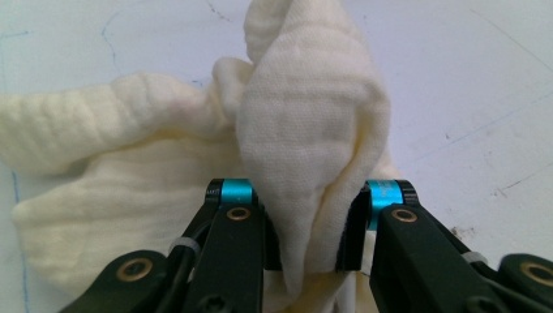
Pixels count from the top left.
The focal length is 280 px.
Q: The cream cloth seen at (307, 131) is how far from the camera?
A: 7.0 centimetres
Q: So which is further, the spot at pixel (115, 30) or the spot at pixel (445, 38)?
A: the spot at pixel (445, 38)
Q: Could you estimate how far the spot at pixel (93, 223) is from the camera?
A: 9.5 centimetres
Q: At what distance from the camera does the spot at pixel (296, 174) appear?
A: 7.1 centimetres
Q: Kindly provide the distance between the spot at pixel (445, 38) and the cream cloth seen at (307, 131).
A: 21.0 centimetres
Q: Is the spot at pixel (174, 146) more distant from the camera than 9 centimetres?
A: yes
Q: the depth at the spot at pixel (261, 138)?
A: 6.9 centimetres
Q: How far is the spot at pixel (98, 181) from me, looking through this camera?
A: 9.9 centimetres
